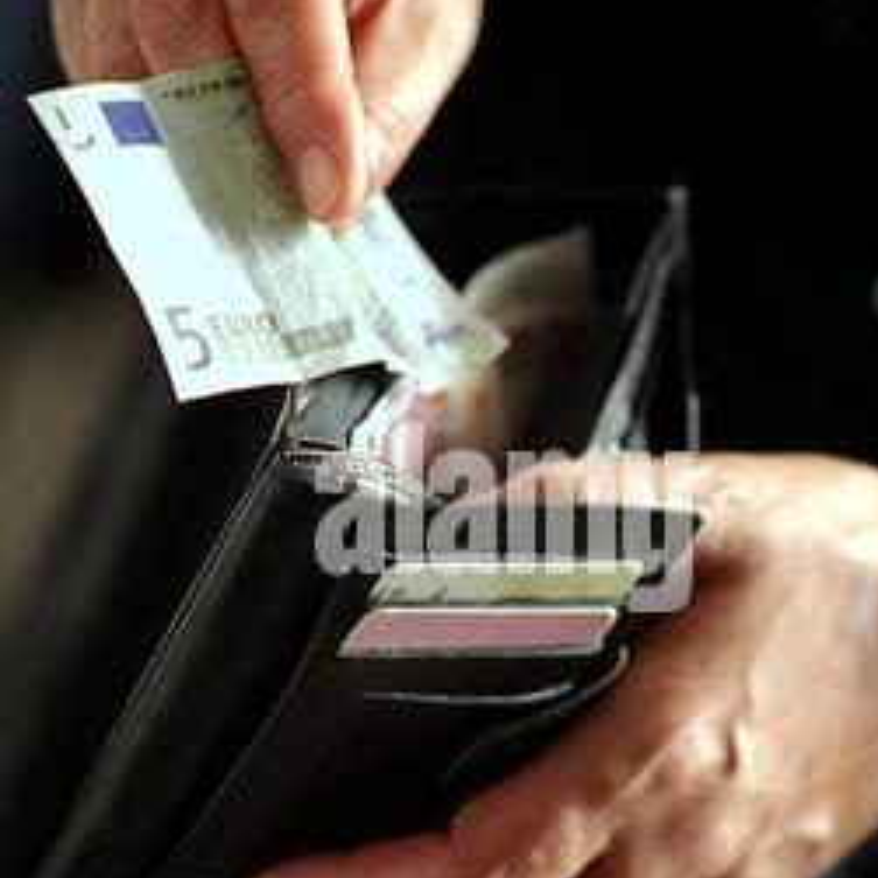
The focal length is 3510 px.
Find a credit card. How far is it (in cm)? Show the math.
Location: (480, 631)
Edge pixels: (344, 641), (613, 624)
Apparent span = sqrt((613 - 344)**2 + (641 - 624)**2) = 270 px
Real span ~ 5.8 cm
Distance = focal length * real span / apparent span = 3510 * 5.8 / 270 = 75.4 cm
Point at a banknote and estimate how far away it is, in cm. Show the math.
Location: (250, 243)
Edge pixels: (36, 96), (449, 386)
Apparent span = sqrt((449 - 36)**2 + (386 - 96)**2) = 505 px
Real span ~ 11.2 cm
Distance = focal length * real span / apparent span = 3510 * 11.2 / 505 = 77.8 cm
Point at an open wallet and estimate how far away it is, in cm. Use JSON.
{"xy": [414, 617], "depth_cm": 74.1}
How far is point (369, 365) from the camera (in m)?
0.78
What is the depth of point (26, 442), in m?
0.96
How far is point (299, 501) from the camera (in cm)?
71.6
